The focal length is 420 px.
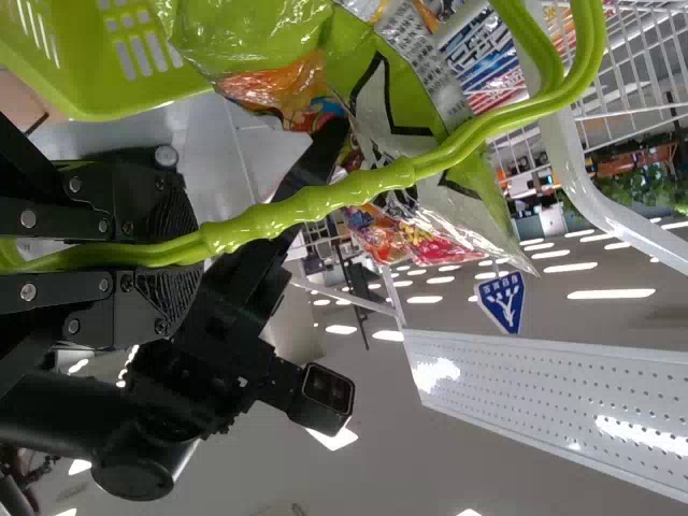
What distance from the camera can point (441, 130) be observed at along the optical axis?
0.154 m

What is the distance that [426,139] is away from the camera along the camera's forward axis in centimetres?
15.6

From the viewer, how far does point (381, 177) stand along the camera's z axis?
0.141 meters

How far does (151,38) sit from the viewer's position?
330mm

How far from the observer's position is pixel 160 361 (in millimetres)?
265

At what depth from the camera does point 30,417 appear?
0.336 metres

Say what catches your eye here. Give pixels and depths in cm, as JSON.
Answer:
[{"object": "basket handles", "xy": [333, 199], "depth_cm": 13.7}]

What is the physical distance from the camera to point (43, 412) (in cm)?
33.7

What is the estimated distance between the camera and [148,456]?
0.311 metres
